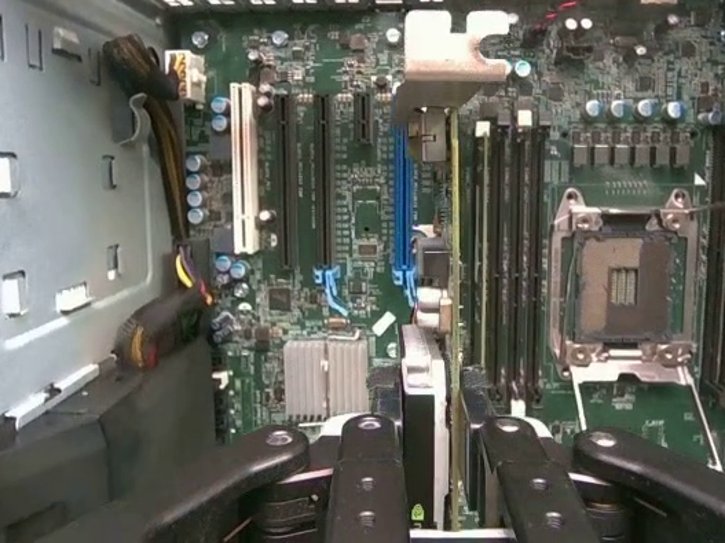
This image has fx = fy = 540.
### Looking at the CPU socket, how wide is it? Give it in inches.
Around 3.0 inches

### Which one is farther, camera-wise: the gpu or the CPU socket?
The CPU socket

